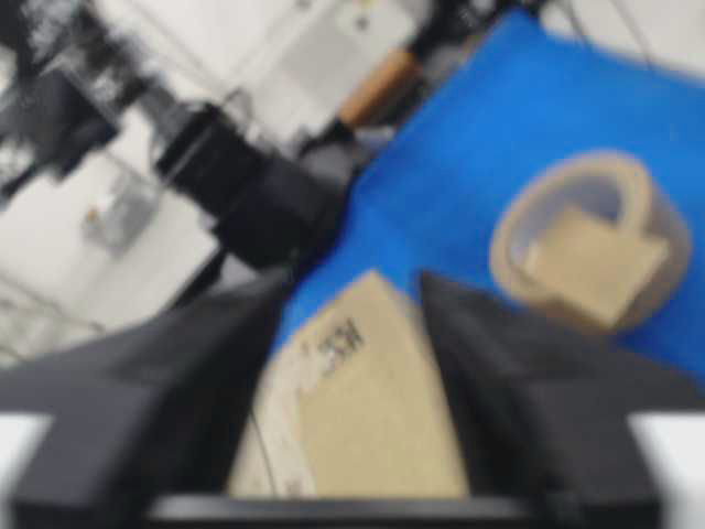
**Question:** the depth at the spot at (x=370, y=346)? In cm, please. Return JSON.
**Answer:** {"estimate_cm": 35.4}

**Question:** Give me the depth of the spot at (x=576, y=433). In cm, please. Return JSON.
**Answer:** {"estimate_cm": 6.8}

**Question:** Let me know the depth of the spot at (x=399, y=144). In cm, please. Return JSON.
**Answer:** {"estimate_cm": 74.5}

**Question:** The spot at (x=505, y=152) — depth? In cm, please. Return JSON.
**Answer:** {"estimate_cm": 59.5}

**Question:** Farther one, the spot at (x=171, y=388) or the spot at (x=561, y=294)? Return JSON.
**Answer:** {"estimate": "spot at (x=561, y=294)"}

